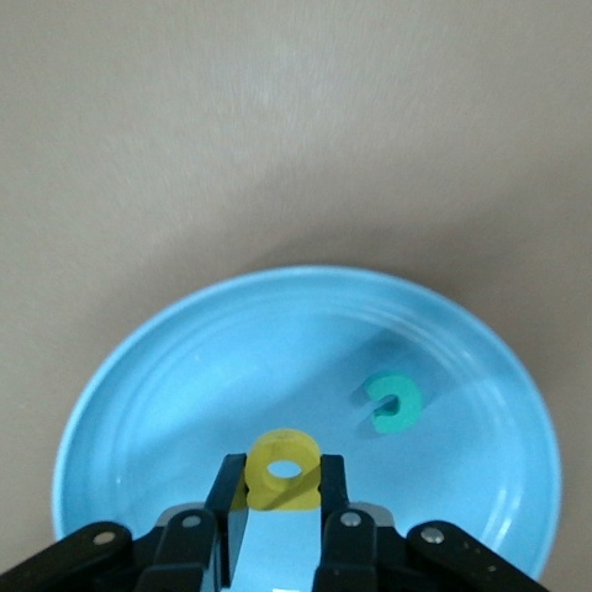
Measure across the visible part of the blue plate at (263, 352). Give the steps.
True span ≈ 17.8 cm
Opposite edges: (83, 392), (553, 431)
Apparent span = √((553 - 83)² + (431 - 392)²) = 472 px
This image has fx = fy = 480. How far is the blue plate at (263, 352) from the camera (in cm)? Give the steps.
Depth = focal length · true span / apparent span = 480 · 17.8 / 472 = 18.1 cm
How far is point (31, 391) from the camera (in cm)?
19.7
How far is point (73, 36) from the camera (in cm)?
16.9
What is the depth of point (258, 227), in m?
0.188
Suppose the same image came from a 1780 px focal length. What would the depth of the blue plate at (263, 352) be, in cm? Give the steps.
Depth = focal length · true span / apparent span = 1780 · 17.8 / 472 = 67.1 cm
